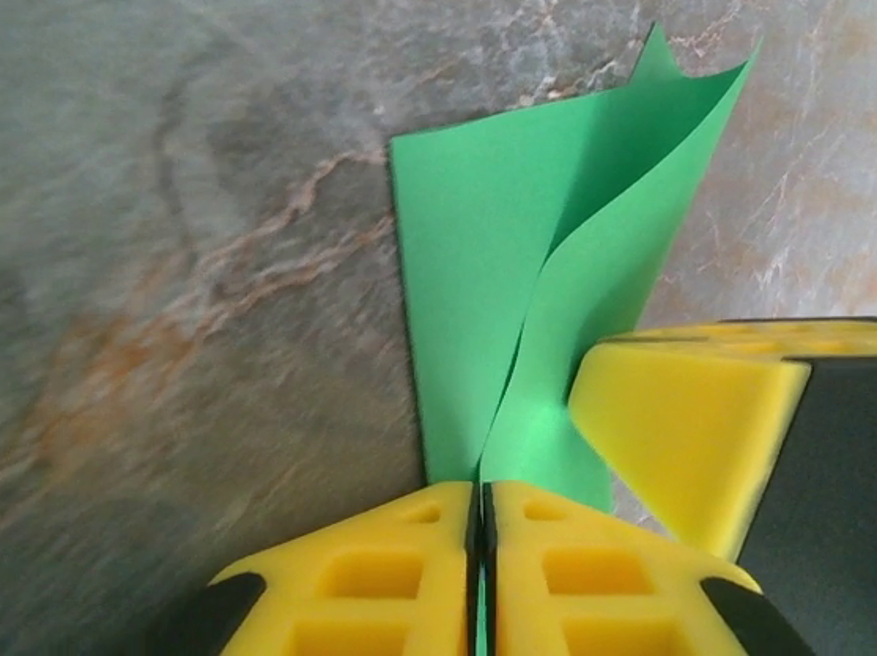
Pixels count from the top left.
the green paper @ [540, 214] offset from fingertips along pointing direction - 2cm
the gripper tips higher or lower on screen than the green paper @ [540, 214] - lower
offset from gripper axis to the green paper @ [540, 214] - 1cm right, 4cm up
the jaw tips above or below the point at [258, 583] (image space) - above
